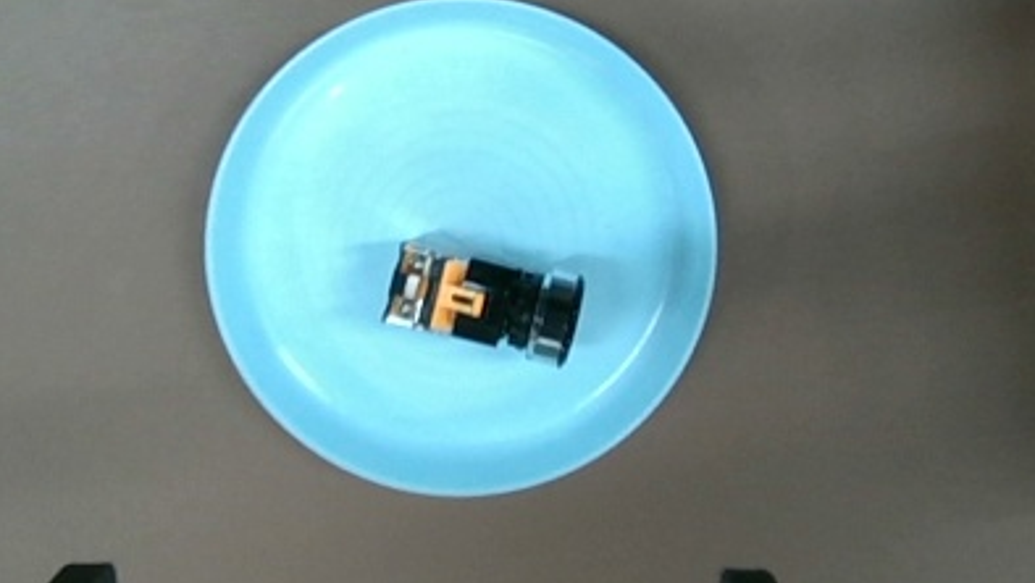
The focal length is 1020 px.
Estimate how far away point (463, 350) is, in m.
0.393
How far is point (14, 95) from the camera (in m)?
0.373
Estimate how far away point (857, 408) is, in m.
0.409
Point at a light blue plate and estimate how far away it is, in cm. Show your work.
Pixel: (476, 122)
Opposite edges: (206, 246), (715, 246)
Span in pixels = 715 - 206 = 509 px
True span ≈ 18.7 cm
Depth = focal length × true span / span in pixels = 1020 × 18.7 / 509 = 37.5 cm
